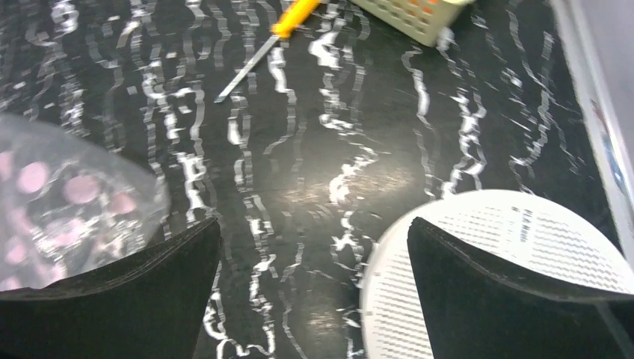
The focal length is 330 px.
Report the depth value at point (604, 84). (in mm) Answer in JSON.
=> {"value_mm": 316}
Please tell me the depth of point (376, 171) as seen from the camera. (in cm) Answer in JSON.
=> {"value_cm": 32.4}
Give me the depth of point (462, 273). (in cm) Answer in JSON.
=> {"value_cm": 9.3}
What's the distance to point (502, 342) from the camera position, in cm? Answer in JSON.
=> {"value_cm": 7.4}
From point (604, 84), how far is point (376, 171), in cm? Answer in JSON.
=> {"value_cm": 24.0}
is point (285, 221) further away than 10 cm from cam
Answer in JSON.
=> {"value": true}
